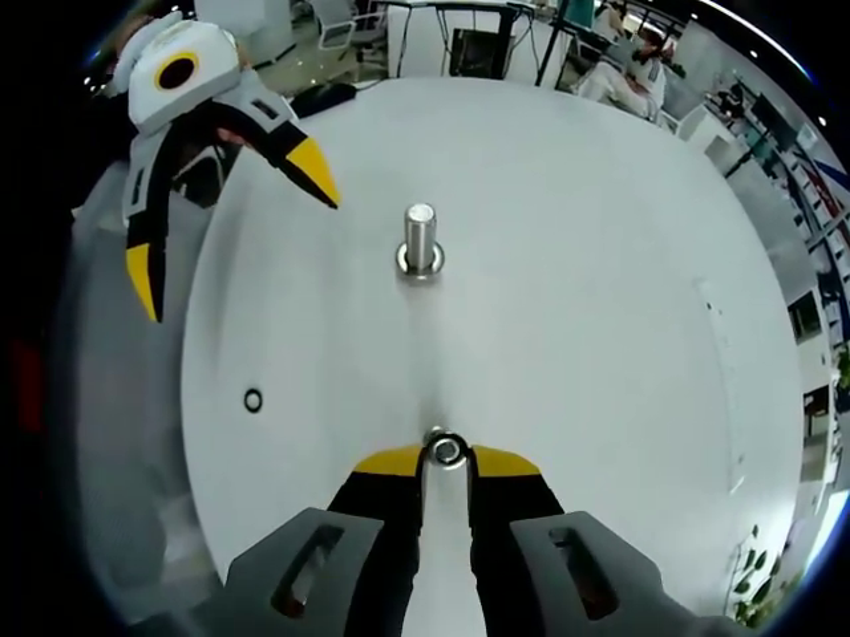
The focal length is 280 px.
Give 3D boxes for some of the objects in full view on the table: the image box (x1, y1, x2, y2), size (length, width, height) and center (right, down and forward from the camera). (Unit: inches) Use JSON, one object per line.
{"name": "silver metal bolt", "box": [396, 203, 444, 280], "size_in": [1.3, 0.9, 2.6], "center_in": [-0.1, -1.8, 7.3]}

